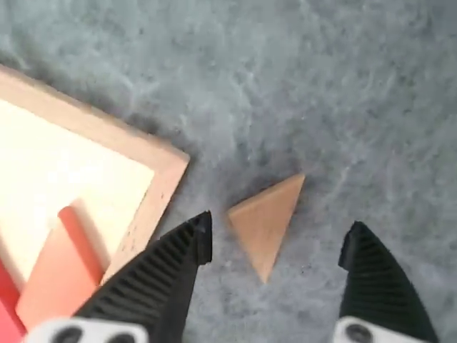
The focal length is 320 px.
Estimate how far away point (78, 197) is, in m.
0.13
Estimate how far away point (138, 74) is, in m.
0.12
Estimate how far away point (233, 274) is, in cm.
14.3
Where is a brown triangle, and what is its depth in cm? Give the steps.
Position in the image: (259, 219)
Endpoints: (231, 208), (286, 229)
Span in the image = √((286 - 231)² + (229 - 208)²) = 59 px
Actual span ≈ 2.3 cm
Depth = focal length · actual span / span in the image = 320 · 2.3 / 59 = 12.5 cm
